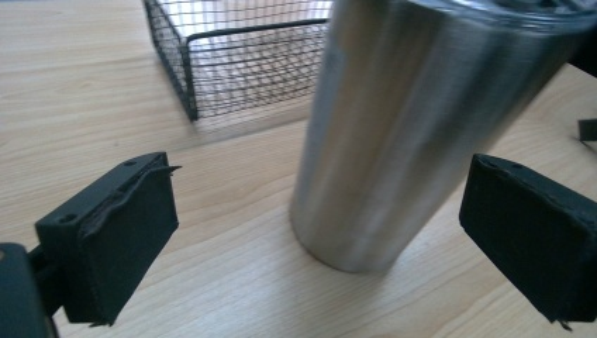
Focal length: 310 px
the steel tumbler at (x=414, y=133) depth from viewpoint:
11.5 centimeters.
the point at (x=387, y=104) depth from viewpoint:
11.1 centimeters.
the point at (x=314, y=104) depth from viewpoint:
14.8 centimeters.
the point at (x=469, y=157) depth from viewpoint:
12.4 centimeters.
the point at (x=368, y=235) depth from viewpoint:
16.7 centimeters.
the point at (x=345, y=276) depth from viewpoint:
20.3 centimeters.
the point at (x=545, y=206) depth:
6.5 centimeters.
